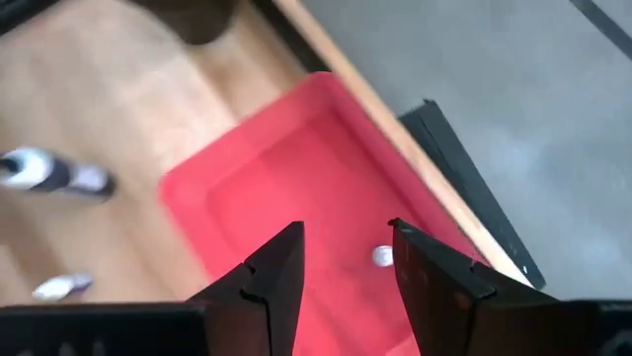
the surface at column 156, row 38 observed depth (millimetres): 366
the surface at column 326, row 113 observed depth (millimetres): 342
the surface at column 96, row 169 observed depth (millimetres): 311
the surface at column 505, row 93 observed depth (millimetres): 1200
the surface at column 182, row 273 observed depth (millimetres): 318
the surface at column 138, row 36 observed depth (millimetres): 367
